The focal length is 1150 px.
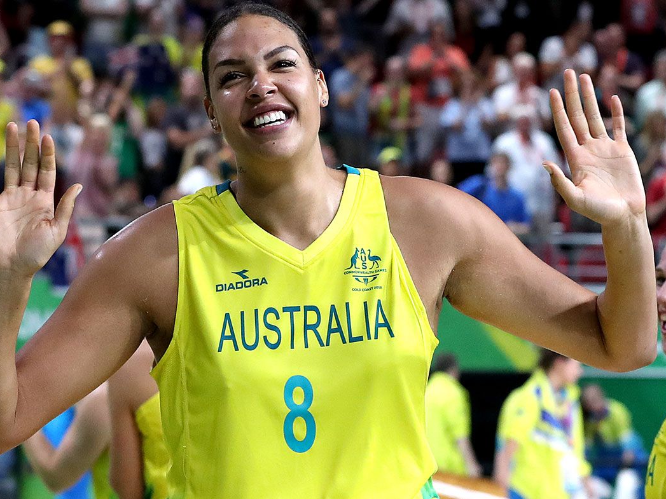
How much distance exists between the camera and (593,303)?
2685mm

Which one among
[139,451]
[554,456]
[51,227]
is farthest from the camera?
[554,456]

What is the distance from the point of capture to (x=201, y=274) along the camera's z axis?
2594 mm

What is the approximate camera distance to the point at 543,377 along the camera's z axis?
818 cm

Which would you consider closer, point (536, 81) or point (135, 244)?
point (135, 244)

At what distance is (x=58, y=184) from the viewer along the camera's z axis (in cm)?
973

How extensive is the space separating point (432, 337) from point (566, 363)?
5.68 m

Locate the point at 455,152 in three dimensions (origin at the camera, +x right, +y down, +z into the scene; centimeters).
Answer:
(122, -96, 1142)

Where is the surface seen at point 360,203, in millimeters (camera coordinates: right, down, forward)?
(64, -108, 2699)

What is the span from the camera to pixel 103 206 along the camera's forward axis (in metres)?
10.3

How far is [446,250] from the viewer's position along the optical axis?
2682 mm

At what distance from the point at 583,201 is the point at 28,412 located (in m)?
1.29

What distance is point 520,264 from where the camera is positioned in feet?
8.92

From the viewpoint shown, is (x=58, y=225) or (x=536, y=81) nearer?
(x=58, y=225)

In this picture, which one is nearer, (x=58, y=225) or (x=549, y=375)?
(x=58, y=225)

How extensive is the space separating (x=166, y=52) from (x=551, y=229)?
14.5 feet

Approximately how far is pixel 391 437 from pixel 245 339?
39cm

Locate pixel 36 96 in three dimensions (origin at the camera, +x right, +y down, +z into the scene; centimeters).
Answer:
(-282, -146, 1088)

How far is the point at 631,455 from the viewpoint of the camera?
9.43m

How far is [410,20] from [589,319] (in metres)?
11.0

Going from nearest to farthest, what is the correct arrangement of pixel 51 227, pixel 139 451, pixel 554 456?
pixel 51 227
pixel 139 451
pixel 554 456

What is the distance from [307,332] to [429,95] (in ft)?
32.0

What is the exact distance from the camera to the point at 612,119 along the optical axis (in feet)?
8.78
